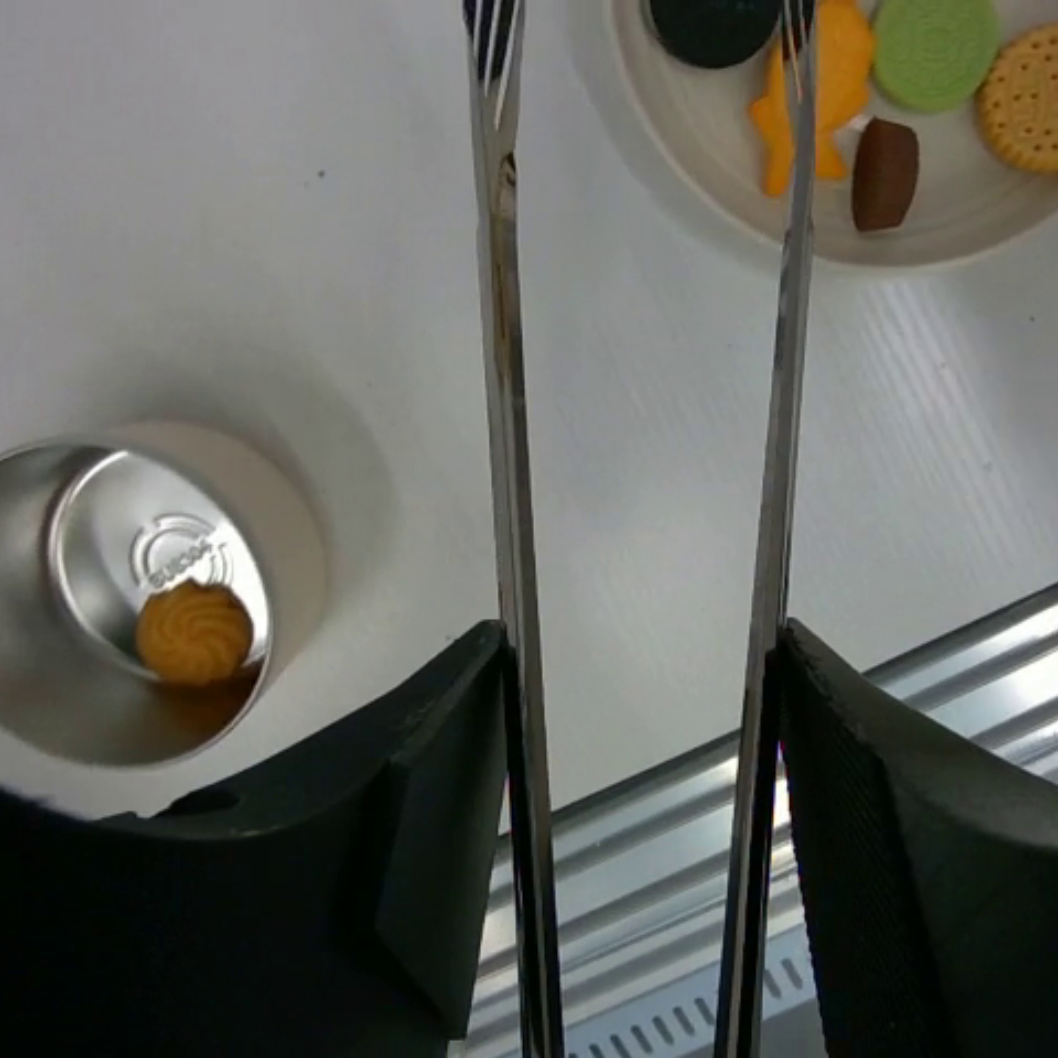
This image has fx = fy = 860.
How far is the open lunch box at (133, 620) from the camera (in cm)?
29.2
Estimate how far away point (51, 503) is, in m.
0.325
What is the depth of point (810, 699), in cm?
11.5
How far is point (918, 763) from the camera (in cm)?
8.5
